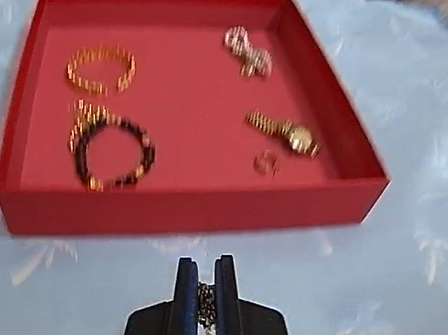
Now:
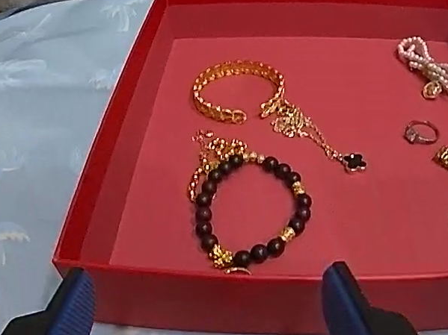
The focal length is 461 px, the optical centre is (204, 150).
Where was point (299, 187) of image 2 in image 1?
[146, 140]
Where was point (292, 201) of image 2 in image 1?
[141, 148]
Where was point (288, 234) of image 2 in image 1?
[139, 172]
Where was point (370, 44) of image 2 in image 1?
[203, 34]
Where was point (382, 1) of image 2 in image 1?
[214, 1]
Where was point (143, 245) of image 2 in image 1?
[40, 182]
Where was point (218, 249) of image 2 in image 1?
[93, 184]
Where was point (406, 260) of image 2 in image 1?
[222, 187]
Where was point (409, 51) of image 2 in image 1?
[233, 41]
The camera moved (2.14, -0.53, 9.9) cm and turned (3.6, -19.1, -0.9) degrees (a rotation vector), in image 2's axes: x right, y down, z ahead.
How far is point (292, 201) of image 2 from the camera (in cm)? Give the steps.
In image 1: (141, 148)
Lens distortion: small
With the camera's turn undone = (141, 148) rotated by (-3.6, 19.1, 0.9) degrees = (296, 178)
Parallax in y = 178 - 201 = -23 px
Pixels from centre = 178 - 150 = 28 px
Depth = (focal length * move down - pixels from centre * move ahead) / parallax = (461 * (-0.53) - 28 * 9.9) / (-23) = (-244.33 - 277.2) / (-23) = -521.53 / (-23) = 22.7 cm
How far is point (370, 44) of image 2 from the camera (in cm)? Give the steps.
In image 1: (203, 34)
Lens distortion: too large to triangulate
Estimated depth ≈ 32.8 cm
